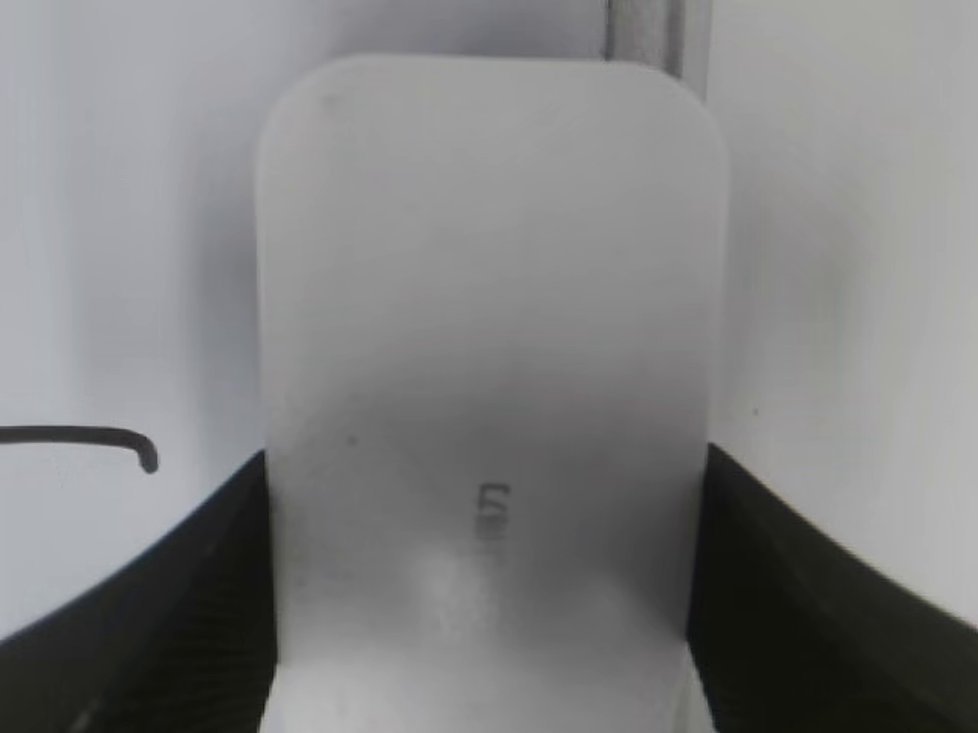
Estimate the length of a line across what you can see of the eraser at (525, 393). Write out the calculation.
True size ≈ 5.8 cm
Edge pixels: (263, 393), (708, 393)
Apparent size = 708 - 263 = 445 px
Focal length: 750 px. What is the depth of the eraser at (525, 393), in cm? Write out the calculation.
Depth = focal length × true size / apparent size = 750 × 5.8 / 445 = 9.8 cm
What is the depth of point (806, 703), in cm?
7.7
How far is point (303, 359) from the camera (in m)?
0.095
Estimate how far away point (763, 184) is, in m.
0.158
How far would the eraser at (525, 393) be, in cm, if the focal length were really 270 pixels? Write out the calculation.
Depth = focal length × true size / apparent size = 270 × 5.8 / 445 = 3.5 cm
